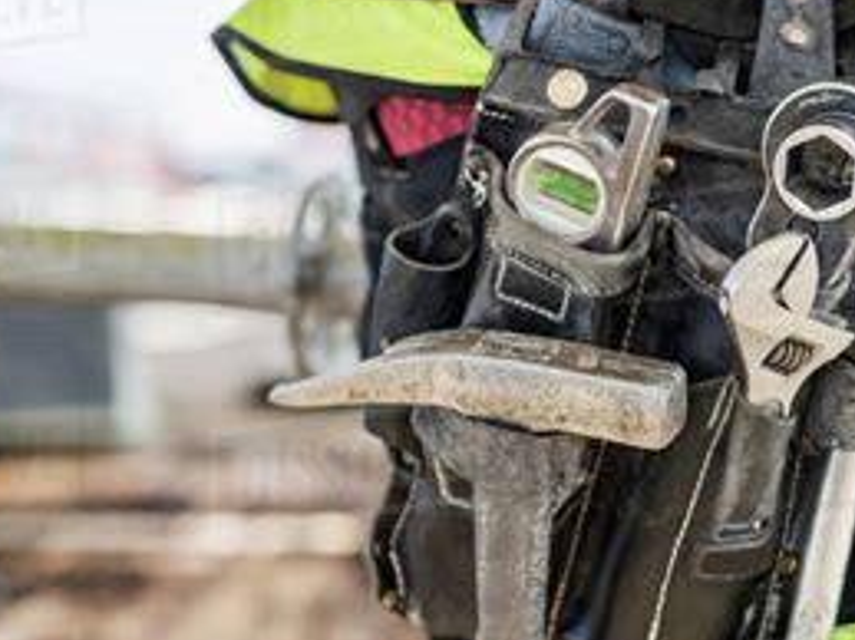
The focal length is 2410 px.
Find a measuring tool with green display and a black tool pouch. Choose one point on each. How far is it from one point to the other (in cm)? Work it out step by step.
Measuring tool with green display: pixel (592, 169), depth ≈ 102.9 cm
Black tool pouch: pixel (681, 529), depth ≈ 107.8 cm
Offset in the image plane ≈ 16.1 cm
Depth offset = 107.8 - 102.9 = 4.9 cm
Distance = sqrt(offset in the image plane^2 + depth offset^2) = sqrt(16.1^2 + 4.9^2) = 16.8 cm
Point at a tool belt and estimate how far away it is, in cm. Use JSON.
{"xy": [658, 298], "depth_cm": 108.2}
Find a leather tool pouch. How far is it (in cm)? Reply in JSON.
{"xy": [635, 512], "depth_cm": 108.8}
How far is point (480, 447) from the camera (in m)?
1.05
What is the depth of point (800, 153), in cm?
102.0
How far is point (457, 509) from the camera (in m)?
1.12
